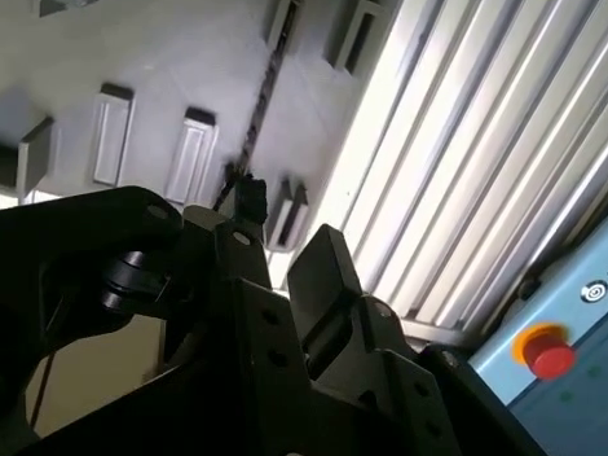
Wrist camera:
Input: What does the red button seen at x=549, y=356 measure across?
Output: 2.9 cm
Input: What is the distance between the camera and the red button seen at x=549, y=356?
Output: 32.5 cm
